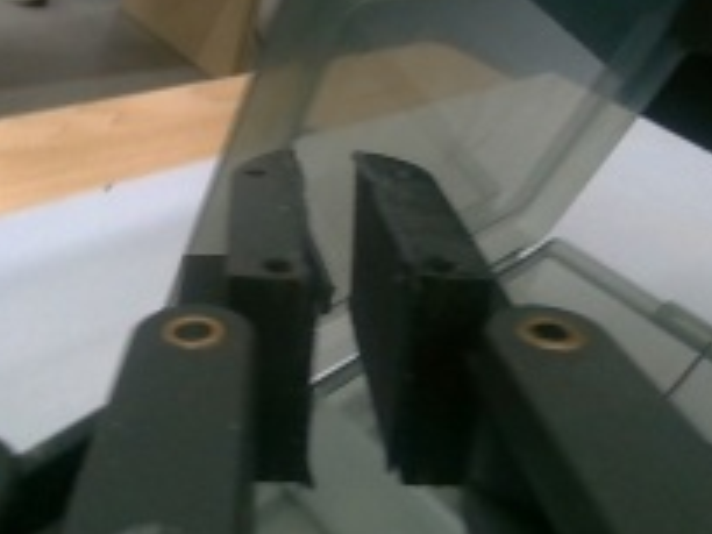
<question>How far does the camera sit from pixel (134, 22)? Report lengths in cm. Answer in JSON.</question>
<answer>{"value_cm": 207.4}</answer>
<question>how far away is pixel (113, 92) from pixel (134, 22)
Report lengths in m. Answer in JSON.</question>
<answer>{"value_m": 0.449}</answer>
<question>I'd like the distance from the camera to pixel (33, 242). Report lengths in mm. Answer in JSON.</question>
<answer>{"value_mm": 280}</answer>
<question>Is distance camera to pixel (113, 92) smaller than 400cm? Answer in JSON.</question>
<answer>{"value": true}</answer>
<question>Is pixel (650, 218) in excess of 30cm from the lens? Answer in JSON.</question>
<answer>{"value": true}</answer>
